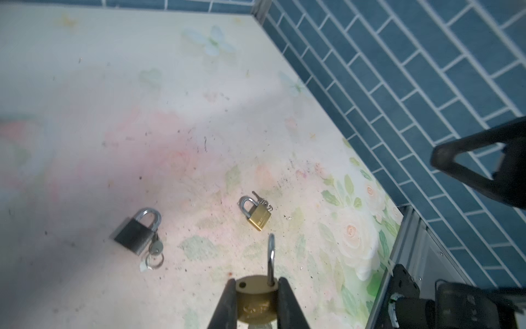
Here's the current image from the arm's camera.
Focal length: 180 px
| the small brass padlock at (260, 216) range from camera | 303 mm |
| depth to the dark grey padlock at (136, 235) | 217 mm |
